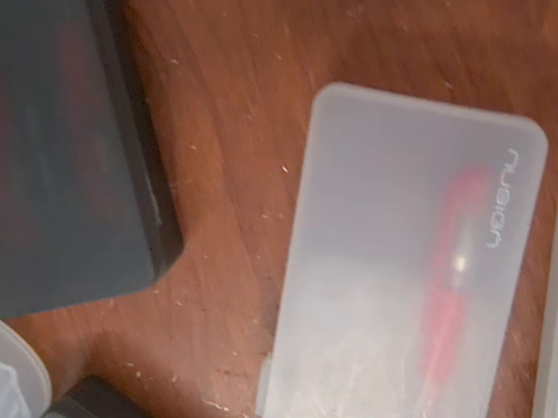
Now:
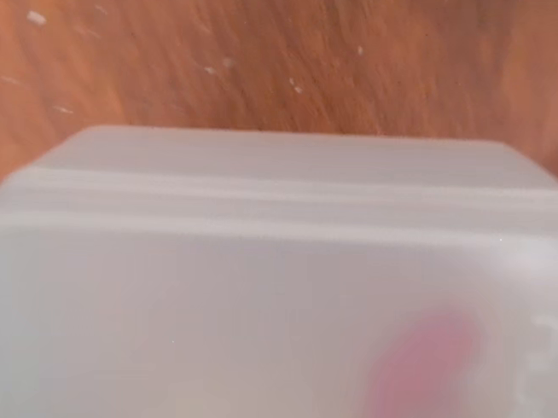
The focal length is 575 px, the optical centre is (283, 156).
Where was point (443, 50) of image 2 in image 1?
[503, 5]
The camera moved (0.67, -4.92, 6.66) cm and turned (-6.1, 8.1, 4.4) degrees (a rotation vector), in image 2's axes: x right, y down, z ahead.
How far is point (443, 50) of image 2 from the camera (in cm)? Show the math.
Match in image 1: (503, 5)
Lens distortion: small, but non-square pixels can throw off triangulation
Depth ≈ 12.1 cm
